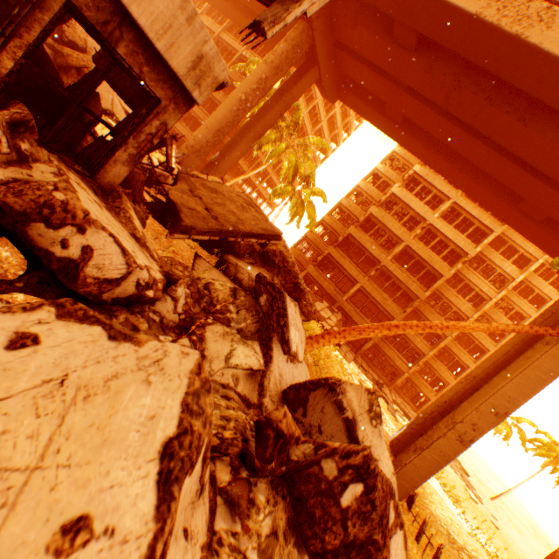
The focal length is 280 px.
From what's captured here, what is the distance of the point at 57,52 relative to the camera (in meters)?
10.7

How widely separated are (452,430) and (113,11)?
689 inches

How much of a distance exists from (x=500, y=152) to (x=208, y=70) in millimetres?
19698

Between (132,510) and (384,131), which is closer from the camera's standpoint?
(132,510)

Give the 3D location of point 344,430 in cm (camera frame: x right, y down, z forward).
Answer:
(86, 198, 368)

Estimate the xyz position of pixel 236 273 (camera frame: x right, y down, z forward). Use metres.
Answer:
(-1.20, -0.16, 7.77)

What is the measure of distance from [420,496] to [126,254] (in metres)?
19.6

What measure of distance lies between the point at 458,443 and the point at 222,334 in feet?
47.9

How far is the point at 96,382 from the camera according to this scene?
1267 mm

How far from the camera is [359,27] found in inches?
704

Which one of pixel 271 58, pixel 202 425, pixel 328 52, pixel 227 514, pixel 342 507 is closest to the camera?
pixel 202 425

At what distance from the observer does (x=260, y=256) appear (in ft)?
32.9

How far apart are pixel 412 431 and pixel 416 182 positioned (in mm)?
25354

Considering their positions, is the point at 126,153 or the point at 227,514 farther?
the point at 126,153

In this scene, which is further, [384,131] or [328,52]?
[384,131]

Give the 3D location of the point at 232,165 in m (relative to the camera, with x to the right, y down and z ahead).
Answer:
(-3.99, -9.74, 23.89)

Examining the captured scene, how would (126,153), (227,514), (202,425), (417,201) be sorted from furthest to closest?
(417,201) > (126,153) > (227,514) > (202,425)

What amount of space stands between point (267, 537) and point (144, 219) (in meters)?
5.86

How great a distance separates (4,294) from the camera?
2.35 metres

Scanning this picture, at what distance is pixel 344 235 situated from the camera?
97.9 ft

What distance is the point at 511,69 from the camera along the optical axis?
1274cm

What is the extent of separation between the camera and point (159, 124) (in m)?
4.28

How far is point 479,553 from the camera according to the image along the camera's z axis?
13.8 metres
